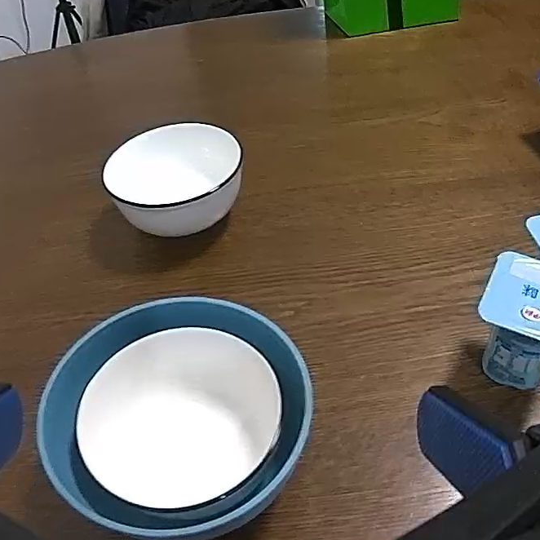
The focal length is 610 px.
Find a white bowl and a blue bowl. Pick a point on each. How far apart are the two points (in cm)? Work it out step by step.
White bowl: at (177, 419), depth ≈ 35.3 cm
Blue bowl: at (86, 496), depth ≈ 29.8 cm
Offset across the image ≈ 5.4 cm
Depth offset = 35.3 - 29.8 = 5.5 cm
Distance = sqrt(offset across the image^2 + depth offset^2) = sqrt(5.4^2 + 5.5^2) = 7.7 cm
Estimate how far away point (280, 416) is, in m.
0.315
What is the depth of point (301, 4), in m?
1.513
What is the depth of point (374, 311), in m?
0.423
